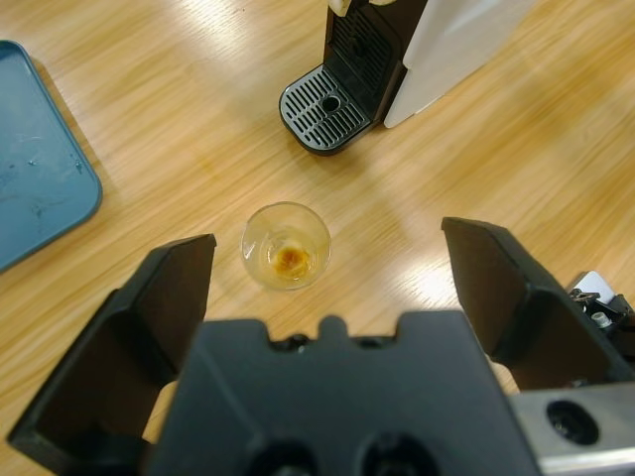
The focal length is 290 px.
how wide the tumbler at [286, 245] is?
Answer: 9.4cm.
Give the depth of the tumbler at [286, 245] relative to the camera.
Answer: 31.4cm.
